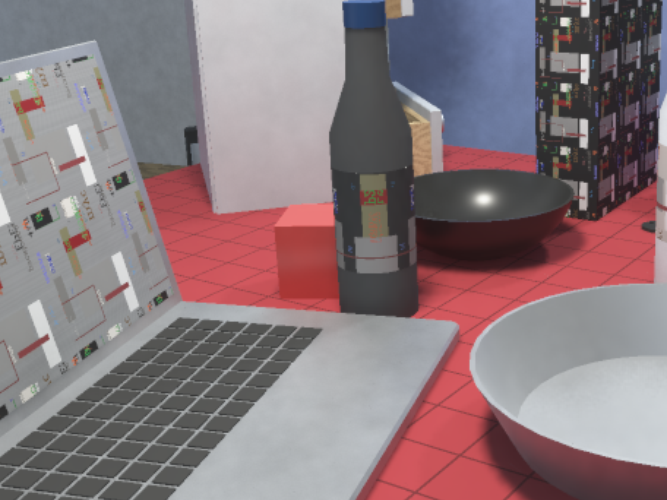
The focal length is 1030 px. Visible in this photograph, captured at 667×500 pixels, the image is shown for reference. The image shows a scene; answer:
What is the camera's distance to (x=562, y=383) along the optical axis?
63.7cm

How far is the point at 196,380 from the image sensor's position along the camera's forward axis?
0.661 metres

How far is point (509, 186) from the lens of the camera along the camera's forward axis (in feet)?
3.151

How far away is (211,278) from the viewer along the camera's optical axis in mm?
877

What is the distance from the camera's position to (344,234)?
747mm

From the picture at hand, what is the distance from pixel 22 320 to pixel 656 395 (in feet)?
1.262

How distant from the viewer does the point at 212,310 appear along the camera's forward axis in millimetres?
774

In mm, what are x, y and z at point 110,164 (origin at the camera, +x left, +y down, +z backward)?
(156, -61, -744)

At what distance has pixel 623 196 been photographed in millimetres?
1006

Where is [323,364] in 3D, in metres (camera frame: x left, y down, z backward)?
(0.006, 0.074, -0.671)

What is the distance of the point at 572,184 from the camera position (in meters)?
0.962

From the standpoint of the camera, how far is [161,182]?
1.198 m

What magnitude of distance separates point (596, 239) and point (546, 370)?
29.7 centimetres

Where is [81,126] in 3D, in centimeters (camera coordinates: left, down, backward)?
(17.1, -8.5, -72.1)

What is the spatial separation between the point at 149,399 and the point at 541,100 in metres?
0.497

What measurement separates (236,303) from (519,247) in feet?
0.778
